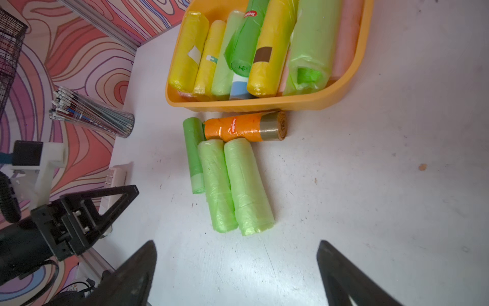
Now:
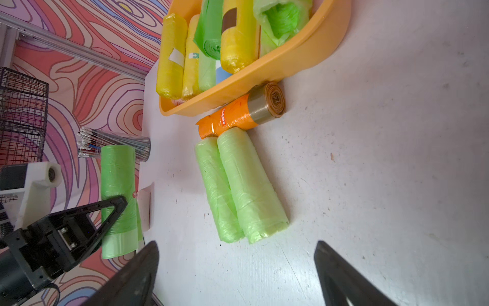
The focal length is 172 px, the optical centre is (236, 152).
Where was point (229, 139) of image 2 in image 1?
[237, 147]
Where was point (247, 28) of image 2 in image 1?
[276, 65]
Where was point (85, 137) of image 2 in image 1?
[65, 99]
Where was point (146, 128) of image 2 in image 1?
[130, 103]
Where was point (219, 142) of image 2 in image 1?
[227, 147]
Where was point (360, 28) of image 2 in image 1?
[352, 94]
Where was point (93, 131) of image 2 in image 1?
[74, 95]
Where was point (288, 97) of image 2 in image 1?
[291, 126]
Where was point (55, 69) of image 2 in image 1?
[30, 7]
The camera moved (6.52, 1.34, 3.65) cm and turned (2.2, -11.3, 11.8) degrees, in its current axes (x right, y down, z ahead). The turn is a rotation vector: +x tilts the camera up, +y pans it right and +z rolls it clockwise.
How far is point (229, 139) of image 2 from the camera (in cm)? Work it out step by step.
In image 1: (237, 147)
Lens distortion: small
Without the rotation = (237, 147) rotated by (-2.2, 11.3, -11.8) degrees = (271, 150)
Parallax in x = 271 - 229 = 42 px
Pixels from centre = 271 - 236 = 35 px
Depth = (focal length * move right - pixels from centre * move ahead) / parallax = (172 * 6.52 - 35 * 3.65) / 42 = (1121.44 - 127.75) / 42 = 993.69 / 42 = 23.7 cm
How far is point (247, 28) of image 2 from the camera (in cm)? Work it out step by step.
In image 1: (276, 65)
Lens distortion: small, but non-square pixels can throw off triangulation
Estimated depth ≈ 18.9 cm
